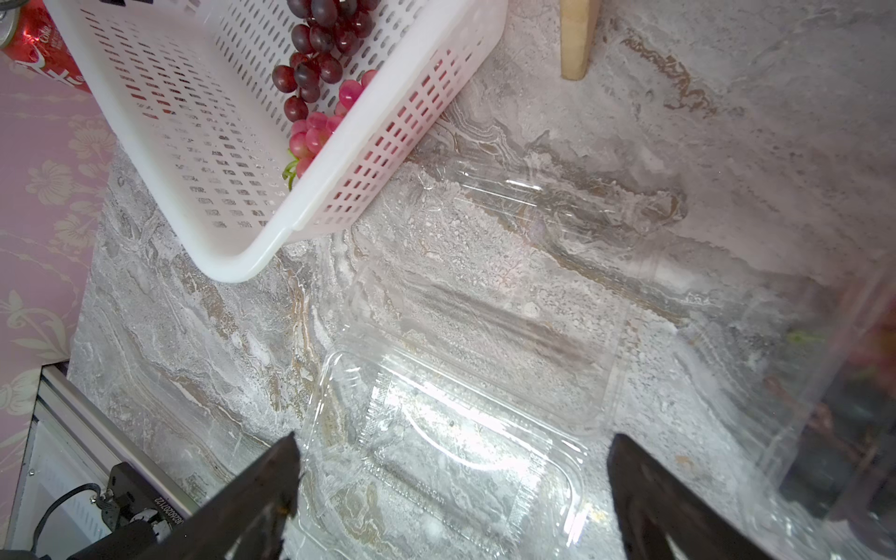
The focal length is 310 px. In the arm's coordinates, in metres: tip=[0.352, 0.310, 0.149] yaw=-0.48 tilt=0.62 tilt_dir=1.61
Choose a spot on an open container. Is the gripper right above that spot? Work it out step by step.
Open container: pixel (436, 461)
Spot straight below the gripper: (513, 365)
Gap right in the picture: about -0.060 m
Gap up in the picture: about -0.074 m
Picture right, in the arm's axes = (cos(yaw), sin(yaw)) = (cos(-0.48), sin(-0.48)) = (0.887, -0.462)
Picture up, in the arm's axes = (-sin(yaw), cos(yaw)) = (0.462, 0.887)
Move = gap right * picture right + gap up * picture up = -0.060 * (0.887, -0.462) + (-0.074) * (0.462, 0.887) = (-0.087, -0.038) m
New position = tip + move = (0.352, 0.310) + (-0.087, -0.038) = (0.265, 0.272) m
Distance to move = sqrt((-0.087)^2 + (-0.038)^2) = 0.095 m
Lined up (within 0.02 m)? 0.095 >= 0.02, so no
